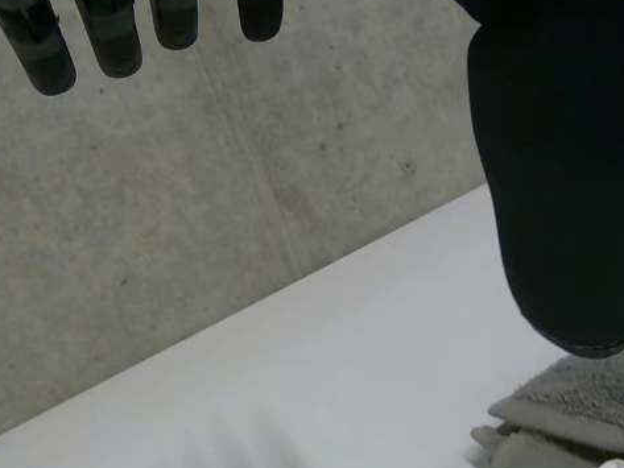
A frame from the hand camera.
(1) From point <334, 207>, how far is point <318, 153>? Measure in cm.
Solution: approximately 7.6 cm
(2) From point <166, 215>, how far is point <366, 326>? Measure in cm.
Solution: approximately 29.5 cm
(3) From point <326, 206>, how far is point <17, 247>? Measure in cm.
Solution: approximately 38.4 cm
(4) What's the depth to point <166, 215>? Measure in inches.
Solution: approximately 24.8 in
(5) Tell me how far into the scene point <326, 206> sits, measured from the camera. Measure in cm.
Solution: approximately 70.7 cm
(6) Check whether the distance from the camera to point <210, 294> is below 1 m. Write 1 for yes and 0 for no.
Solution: 1
